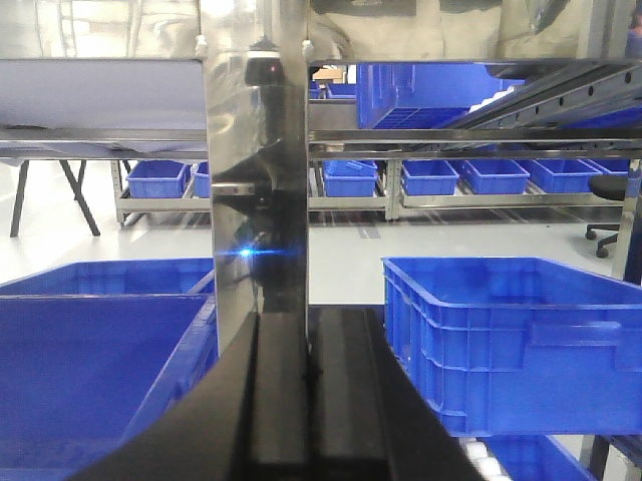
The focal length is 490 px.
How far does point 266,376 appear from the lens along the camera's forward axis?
3.58 inches

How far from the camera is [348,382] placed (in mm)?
88

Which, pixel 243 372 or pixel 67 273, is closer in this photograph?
pixel 243 372

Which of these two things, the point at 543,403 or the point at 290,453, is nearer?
the point at 290,453

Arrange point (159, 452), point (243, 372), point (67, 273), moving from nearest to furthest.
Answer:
point (159, 452)
point (243, 372)
point (67, 273)

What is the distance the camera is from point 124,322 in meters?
0.531

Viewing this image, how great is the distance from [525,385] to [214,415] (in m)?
0.571

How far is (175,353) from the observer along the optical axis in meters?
0.371

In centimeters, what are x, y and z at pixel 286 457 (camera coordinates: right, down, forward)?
(-0.4, 3.6, 7.4)

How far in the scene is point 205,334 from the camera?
17.38 inches

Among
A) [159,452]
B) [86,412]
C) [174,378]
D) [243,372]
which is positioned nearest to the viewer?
[159,452]

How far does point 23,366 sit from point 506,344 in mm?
526

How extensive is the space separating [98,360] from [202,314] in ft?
0.496

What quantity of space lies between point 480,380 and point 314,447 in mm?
541

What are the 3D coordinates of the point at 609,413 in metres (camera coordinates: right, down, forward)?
(0.341, 0.224, 0.571)

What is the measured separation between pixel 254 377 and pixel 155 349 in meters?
0.507

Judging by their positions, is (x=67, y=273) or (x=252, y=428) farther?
(x=67, y=273)

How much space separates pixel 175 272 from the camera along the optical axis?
0.920m

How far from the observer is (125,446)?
0.223ft

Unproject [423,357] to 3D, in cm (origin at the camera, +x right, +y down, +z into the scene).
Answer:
(14.2, 17.6, 62.8)

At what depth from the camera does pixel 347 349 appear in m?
0.097

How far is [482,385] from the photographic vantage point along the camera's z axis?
1.840 ft

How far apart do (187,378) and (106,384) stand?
0.794 ft
